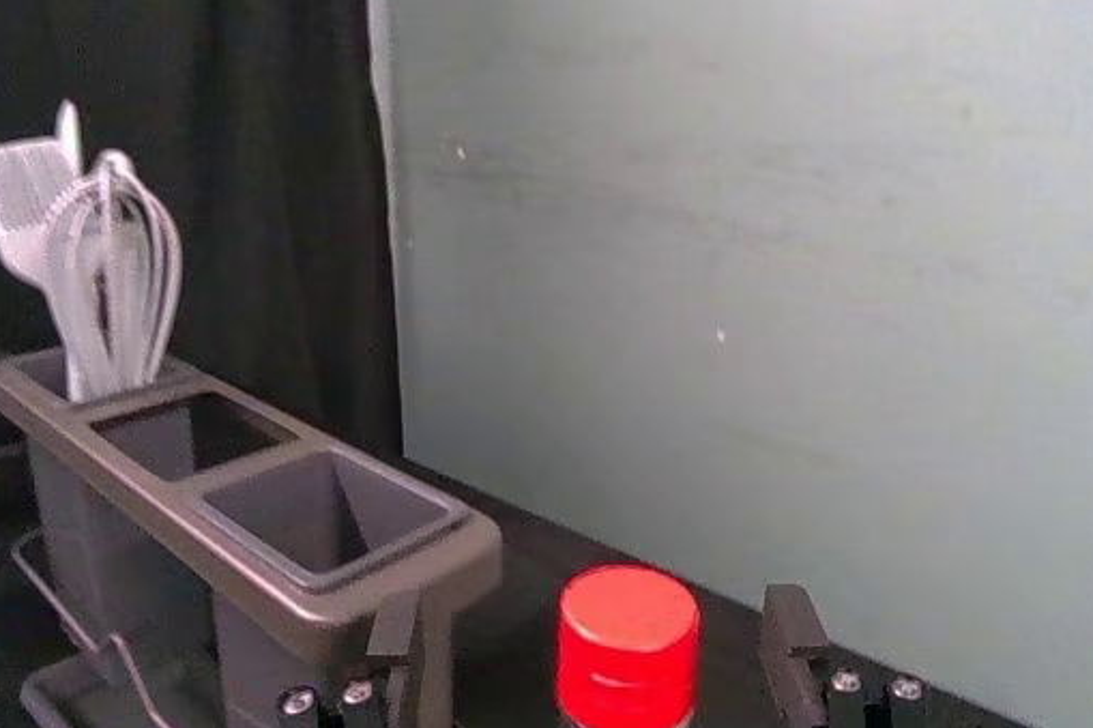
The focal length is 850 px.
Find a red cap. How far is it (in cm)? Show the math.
Location: (630, 619)
Edges: (557, 648), (696, 656)
Apparent span = √((696 - 557)² + (656 - 648)²) = 139 px
Actual span ≈ 2.8 cm
Distance = focal length × actual span / apparent span = 850 × 2.8 / 139 = 17.1 cm
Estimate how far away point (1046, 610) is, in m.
0.65
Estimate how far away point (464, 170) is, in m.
0.93
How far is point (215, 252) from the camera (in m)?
0.94
